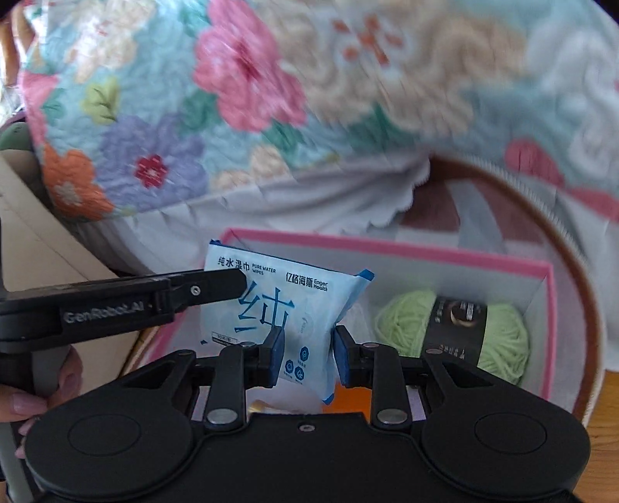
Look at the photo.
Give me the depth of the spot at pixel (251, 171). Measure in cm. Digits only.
30.1
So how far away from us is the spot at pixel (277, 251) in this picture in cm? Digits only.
27.1
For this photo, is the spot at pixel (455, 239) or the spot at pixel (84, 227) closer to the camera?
spot at pixel (455, 239)
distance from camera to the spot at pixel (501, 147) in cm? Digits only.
13.9
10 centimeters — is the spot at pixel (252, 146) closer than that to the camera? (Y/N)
N
